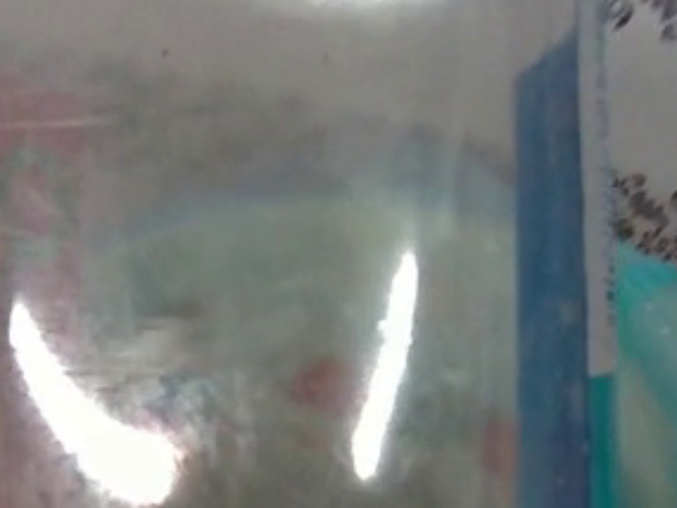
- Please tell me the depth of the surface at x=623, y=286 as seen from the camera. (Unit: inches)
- Approximately 10.9 inches.
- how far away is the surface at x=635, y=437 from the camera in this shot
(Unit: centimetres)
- I'd estimate 28.3 centimetres.
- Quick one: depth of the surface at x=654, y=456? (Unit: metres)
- Close to 0.275 metres.
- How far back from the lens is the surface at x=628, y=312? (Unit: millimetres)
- Around 277 millimetres.
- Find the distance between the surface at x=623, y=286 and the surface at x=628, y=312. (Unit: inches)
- The distance is about 0.3 inches.
